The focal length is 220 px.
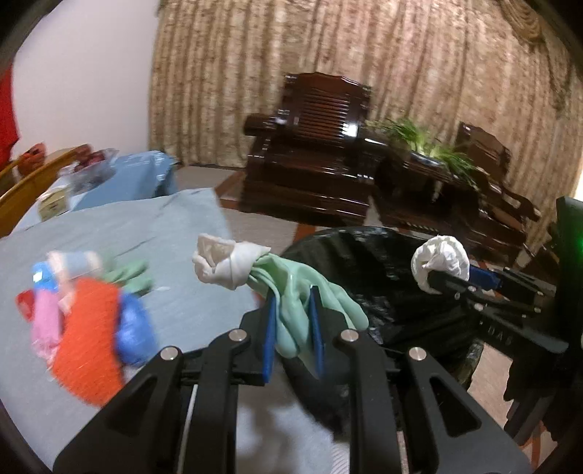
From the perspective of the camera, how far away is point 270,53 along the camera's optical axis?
1.457m

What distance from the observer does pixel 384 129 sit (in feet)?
5.123

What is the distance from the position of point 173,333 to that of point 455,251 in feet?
1.018

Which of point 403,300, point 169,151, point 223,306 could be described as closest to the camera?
point 223,306

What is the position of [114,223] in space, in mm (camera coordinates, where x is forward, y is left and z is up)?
(379, 397, 35)

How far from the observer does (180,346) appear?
0.706 ft

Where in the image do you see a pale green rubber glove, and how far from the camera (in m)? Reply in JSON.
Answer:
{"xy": [306, 288], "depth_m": 0.119}

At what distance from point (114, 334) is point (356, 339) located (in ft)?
0.759

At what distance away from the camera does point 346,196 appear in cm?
127.6

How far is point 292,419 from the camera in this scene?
164 mm

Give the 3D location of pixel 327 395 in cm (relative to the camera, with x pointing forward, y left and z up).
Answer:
(16.3, -3.1, -14.0)

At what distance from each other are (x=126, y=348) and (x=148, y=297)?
10.7cm

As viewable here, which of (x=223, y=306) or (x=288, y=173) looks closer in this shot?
(x=223, y=306)

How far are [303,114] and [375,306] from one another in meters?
1.620

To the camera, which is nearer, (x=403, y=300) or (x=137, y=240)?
(x=137, y=240)

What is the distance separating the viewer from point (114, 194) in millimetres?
498

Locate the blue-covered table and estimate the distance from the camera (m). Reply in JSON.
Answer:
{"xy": [146, 233], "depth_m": 0.367}

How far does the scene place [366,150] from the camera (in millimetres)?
1096

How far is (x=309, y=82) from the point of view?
4.850ft
